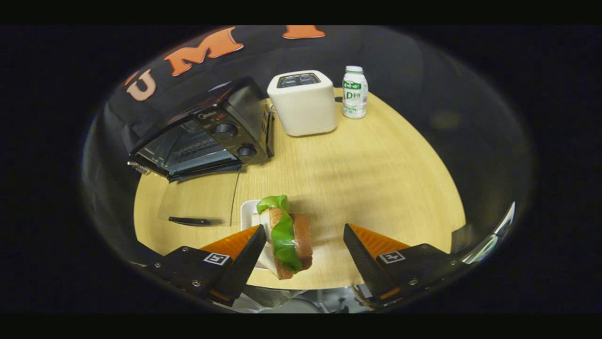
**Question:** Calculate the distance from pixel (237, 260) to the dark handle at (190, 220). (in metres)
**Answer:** 0.307 metres

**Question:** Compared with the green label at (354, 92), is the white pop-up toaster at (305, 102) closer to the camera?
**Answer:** yes

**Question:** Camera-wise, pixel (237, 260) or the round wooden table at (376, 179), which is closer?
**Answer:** pixel (237, 260)

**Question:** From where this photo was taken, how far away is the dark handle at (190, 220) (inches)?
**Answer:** 10.9 inches

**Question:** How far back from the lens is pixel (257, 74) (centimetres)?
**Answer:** 51.3 centimetres

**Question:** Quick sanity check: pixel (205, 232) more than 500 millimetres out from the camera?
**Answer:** no

